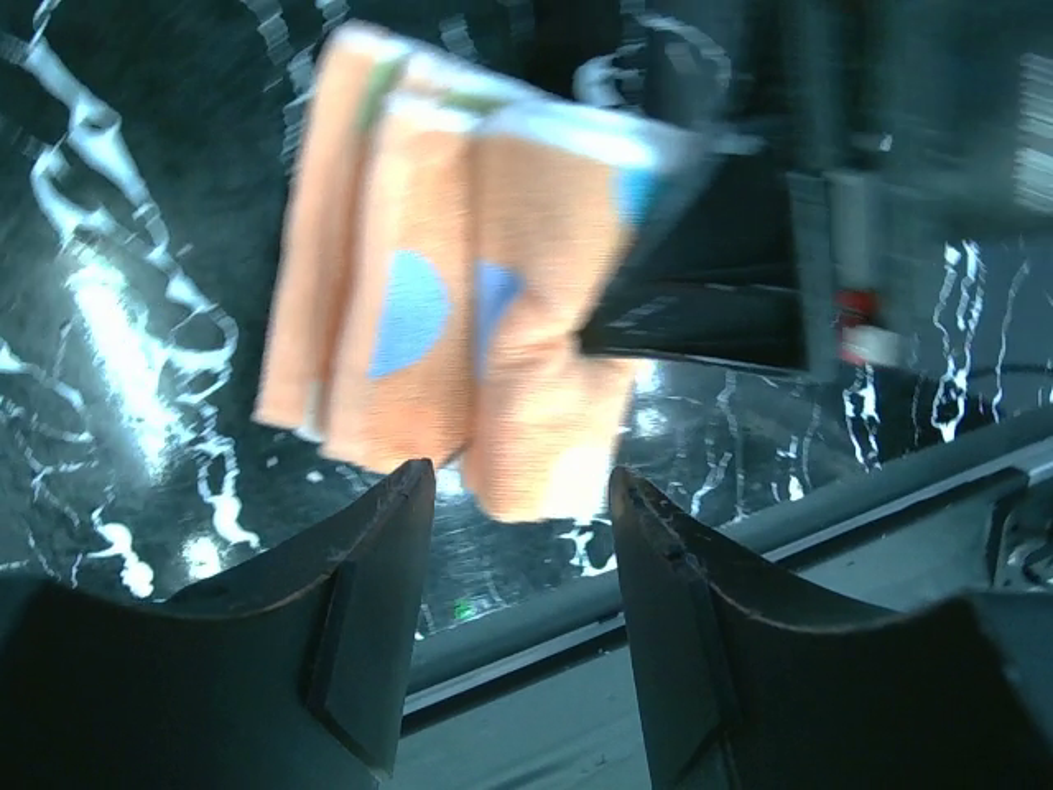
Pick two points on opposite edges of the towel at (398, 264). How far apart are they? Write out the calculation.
Physical span ≈ 9.7 cm
Opposite edges: (283, 237), (590, 310)
Apparent span = √((590 - 283)² + (310 - 237)²) = 316 px
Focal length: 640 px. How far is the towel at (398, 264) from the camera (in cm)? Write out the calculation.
Distance from the camera = focal length · physical span / apparent span = 640 · 9.7 / 316 = 19.6 cm
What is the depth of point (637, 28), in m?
0.22
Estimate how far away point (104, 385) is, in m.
0.19
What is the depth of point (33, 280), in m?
0.18
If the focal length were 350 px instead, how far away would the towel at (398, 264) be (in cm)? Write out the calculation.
Distance from the camera = focal length · physical span / apparent span = 350 · 9.7 / 316 = 10.7 cm
